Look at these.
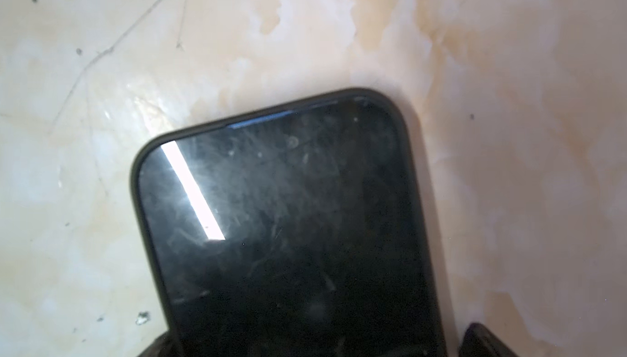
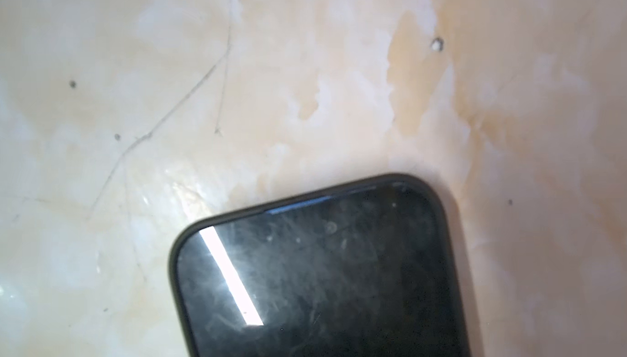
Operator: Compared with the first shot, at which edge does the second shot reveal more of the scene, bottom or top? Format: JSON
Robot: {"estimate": "top"}
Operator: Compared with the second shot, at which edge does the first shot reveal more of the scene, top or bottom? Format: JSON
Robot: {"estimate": "bottom"}
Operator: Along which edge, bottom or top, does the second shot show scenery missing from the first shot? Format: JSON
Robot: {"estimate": "top"}
